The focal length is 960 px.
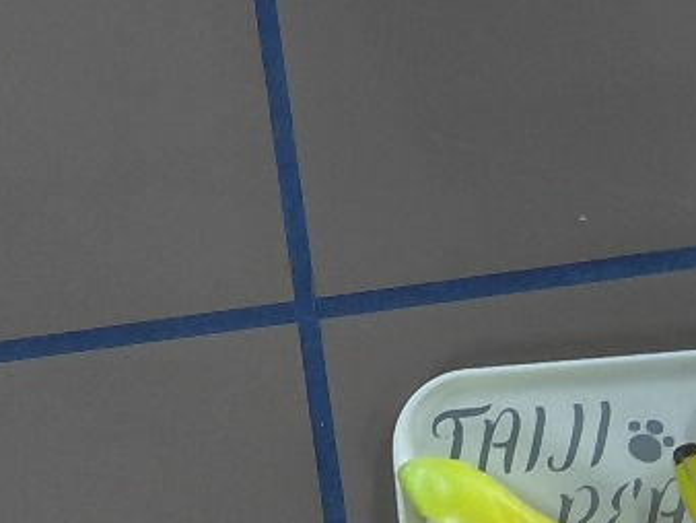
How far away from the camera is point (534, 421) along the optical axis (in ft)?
1.364

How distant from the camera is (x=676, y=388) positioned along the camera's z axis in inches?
16.10

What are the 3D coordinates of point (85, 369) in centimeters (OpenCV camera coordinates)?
(-12.0, 5.0, 44.6)

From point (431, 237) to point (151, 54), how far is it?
0.155m

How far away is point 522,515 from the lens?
38.4 centimetres

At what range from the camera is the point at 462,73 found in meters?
0.434

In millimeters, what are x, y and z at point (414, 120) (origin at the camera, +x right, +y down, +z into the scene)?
(30, -64, 435)

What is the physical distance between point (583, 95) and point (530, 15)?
0.044m

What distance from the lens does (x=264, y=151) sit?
0.443 m

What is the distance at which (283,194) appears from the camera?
17.32 inches

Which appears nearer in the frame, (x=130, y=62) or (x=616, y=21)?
(x=616, y=21)

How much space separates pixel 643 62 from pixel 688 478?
0.599 feet

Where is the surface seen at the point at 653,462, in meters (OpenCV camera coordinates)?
(0.133, 0.088, 0.408)

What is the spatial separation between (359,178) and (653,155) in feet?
0.432

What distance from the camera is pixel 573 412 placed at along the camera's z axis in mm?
414

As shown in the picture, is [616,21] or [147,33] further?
[147,33]

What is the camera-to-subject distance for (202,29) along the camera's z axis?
1.480 feet

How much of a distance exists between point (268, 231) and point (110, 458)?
0.413 ft

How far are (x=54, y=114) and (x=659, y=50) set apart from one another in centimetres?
27.8

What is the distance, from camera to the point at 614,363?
0.404 m

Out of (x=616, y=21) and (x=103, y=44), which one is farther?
(x=103, y=44)
